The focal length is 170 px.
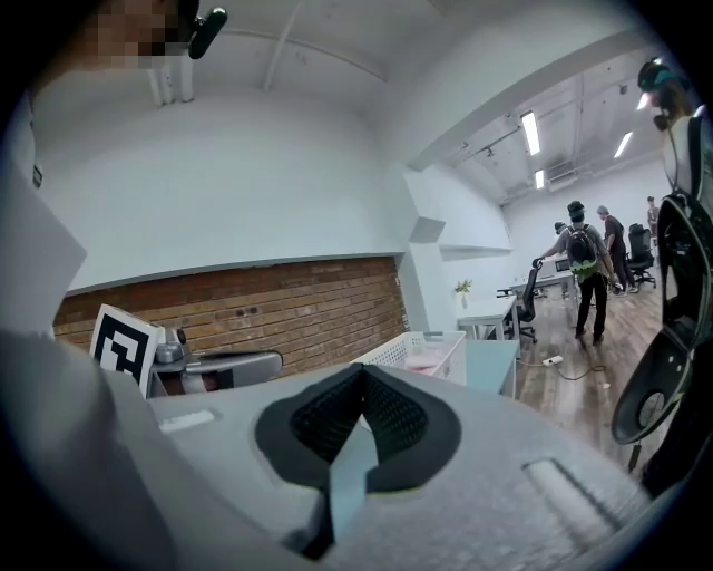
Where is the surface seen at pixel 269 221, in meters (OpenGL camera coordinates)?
(-0.476, 0.307, -0.788)

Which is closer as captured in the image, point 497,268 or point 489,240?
point 489,240

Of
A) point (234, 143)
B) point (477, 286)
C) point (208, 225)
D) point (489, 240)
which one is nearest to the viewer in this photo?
point (208, 225)

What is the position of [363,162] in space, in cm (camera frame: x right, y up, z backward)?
(2.7, 101.1, -127.2)

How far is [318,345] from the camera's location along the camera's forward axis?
3.051 ft

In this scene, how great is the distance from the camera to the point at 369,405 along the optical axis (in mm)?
92

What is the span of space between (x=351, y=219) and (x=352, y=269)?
0.34 meters

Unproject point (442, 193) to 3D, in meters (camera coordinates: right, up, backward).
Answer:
(1.100, 1.163, -1.982)

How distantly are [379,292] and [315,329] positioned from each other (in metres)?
0.54

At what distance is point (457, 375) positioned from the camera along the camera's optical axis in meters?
0.42

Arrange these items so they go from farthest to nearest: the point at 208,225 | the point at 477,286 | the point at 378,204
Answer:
the point at 477,286 → the point at 378,204 → the point at 208,225

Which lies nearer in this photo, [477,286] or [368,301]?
[368,301]

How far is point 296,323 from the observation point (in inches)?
35.19

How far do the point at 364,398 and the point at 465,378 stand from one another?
574 millimetres

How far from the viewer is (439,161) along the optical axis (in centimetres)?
232.0

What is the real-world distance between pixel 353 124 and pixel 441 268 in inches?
65.95

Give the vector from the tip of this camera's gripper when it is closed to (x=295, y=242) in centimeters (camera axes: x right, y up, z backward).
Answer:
(-33.5, 25.3, -73.9)

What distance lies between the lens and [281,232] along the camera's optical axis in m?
0.81

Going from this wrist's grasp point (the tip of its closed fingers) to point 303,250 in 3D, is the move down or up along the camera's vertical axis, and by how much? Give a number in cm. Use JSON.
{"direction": "up", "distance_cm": 21.3}

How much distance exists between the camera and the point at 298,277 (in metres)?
0.95

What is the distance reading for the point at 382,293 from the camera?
4.144 feet

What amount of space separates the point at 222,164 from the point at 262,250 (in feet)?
1.95

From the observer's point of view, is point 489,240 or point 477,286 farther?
point 489,240

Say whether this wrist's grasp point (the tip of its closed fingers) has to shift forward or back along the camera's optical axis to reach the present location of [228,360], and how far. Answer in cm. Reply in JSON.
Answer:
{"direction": "forward", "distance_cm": 2.3}

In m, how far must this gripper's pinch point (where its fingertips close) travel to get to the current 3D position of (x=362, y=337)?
1.04

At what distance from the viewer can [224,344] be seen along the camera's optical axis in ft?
2.21

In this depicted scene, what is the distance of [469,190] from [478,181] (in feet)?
2.36
